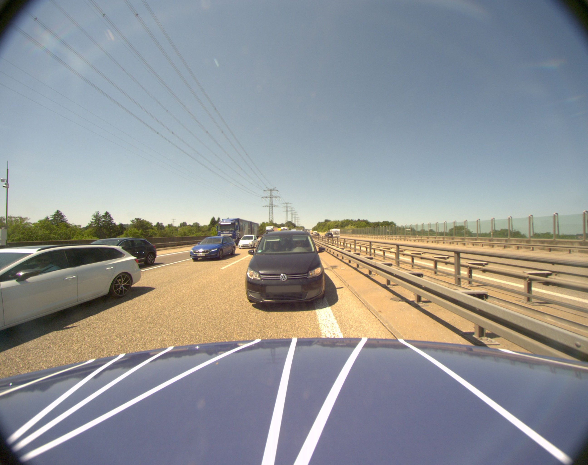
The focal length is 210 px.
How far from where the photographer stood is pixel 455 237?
31067 mm

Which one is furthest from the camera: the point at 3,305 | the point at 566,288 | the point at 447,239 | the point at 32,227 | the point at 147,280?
the point at 32,227

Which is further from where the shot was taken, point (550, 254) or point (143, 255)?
point (550, 254)

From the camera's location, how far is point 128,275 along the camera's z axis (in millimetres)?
5550

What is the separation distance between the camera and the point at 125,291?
5.38m

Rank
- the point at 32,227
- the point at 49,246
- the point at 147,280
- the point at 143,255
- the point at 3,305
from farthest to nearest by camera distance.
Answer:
the point at 32,227
the point at 49,246
the point at 143,255
the point at 147,280
the point at 3,305

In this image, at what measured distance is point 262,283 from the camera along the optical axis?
395 cm

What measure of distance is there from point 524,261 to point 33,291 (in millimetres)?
21567

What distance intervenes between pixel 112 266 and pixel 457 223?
3880cm

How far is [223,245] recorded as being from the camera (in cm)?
1359

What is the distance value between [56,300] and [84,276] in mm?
650

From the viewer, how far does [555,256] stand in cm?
1682

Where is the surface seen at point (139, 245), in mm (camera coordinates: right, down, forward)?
(-8039, 550, 10634)

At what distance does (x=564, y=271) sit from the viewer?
9.69m

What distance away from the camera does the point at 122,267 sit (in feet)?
17.9

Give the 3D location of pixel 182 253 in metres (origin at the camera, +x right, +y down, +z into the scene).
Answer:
(-10.83, 1.77, 19.82)

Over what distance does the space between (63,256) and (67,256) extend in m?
0.05

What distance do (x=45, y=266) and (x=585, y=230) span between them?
31883mm

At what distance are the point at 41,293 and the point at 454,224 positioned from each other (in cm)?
3974

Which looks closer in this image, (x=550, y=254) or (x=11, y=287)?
(x=11, y=287)

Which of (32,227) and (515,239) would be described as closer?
(515,239)

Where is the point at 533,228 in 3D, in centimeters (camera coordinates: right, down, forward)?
(2427, -63, 2101)

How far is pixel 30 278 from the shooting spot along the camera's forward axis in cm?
399
